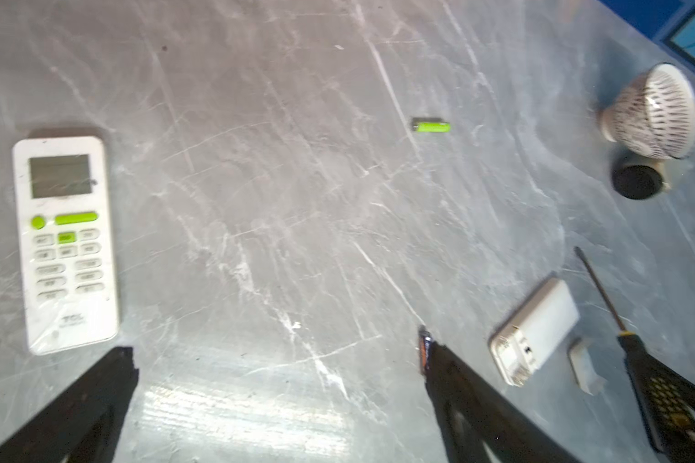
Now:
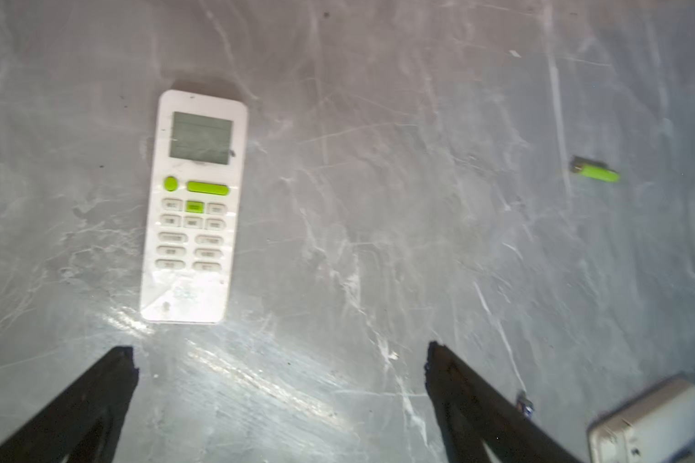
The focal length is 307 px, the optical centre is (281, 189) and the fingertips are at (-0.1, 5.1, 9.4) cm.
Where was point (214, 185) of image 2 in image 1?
[82, 213]
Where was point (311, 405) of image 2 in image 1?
[229, 391]
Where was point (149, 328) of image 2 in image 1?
[48, 362]
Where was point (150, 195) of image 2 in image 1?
[20, 237]
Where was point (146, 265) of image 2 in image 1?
[28, 301]
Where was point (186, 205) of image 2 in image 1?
[58, 238]
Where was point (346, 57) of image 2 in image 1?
[191, 79]
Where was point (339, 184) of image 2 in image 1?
[209, 187]
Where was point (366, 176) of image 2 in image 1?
[233, 174]
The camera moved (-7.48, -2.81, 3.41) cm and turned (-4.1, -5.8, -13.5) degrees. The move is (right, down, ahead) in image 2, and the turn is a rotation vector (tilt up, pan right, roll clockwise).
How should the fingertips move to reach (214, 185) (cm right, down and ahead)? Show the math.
Same point in image 1: (82, 213)
Lens distortion: small
Without the rotation = (82, 213) rotated by (4.1, 5.8, 13.5) degrees = (125, 149)
Parallax in x = 125 - 214 = -89 px
Pixels from centre = 125 - 281 = -156 px
Depth = (focal length * move right - pixels from centre * move ahead) / parallax = (307 * (-7.48) - (-156) * 3.41) / (-89) = (-2296.36 - (-531.96)) / (-89) = -1764.4 / (-89) = 19.8 cm
Right of the camera = (x - centre x) * depth / focal length = (214 - 281) * 19.8 / 307 = -4.3 cm
Down from the camera = (y - centre y) * depth / focal length = (185 - 189) * 19.8 / 307 = -0.3 cm
From the fingertips = (right, down, depth) - fingertips = (-4.3, -0.3, 19.8) - (-0.1, 5.1, 9.4) = (-4.2, -5.4, 10.4) cm
Between the fingers? no
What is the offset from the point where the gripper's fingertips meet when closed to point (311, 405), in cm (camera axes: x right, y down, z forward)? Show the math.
Same point in image 1: (229, 391)
Lens distortion: small
Without the rotation = (229, 391) rotated by (4.1, 5.8, 13.5) degrees = (221, 345)
Parallax in x = 221 - 311 = -90 px
Pixels from centre = 221 - 281 = -60 px
Depth = (focal length * move right - pixels from centre * move ahead) / parallax = (307 * (-7.48) - (-60) * 3.41) / (-90) = (-2296.36 - (-204.6)) / (-90) = -2091.76 / (-90) = 23.2 cm
Right of the camera ~ 2.3 cm
Down from the camera ~ 15.2 cm
From the fingertips = (right, down, depth) - fingertips = (2.3, 15.2, 23.2) - (-0.1, 5.1, 9.4) = (2.4, 10.1, 13.8) cm
Between the fingers? no
